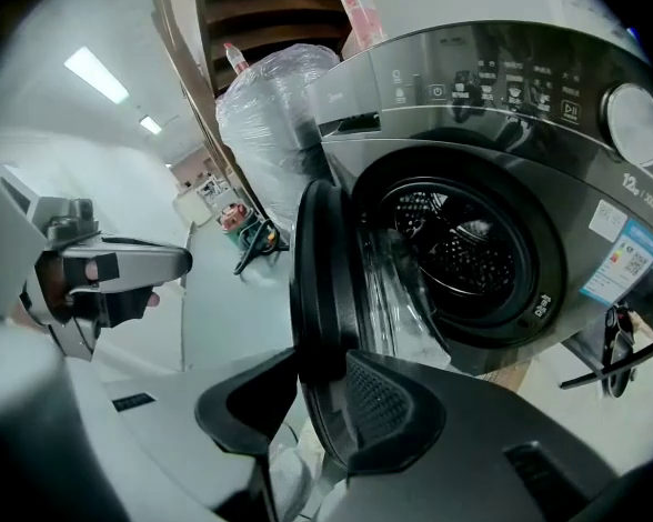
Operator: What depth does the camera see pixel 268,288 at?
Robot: Looks like 113.5 centimetres.
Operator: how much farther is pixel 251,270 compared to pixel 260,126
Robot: Roughly 79.2 centimetres.
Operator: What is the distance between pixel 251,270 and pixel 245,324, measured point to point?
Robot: It comes to 49.5 centimetres.
